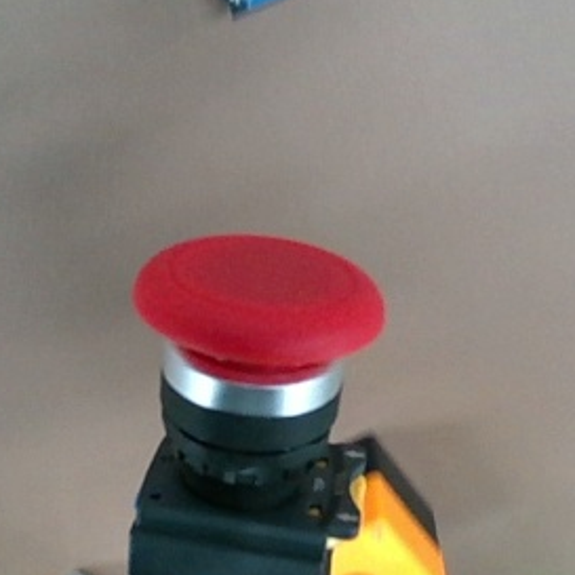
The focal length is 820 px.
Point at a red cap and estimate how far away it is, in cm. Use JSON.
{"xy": [255, 308], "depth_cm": 12.2}
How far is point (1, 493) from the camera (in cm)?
47.2
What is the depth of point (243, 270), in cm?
13.4
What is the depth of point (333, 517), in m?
0.136
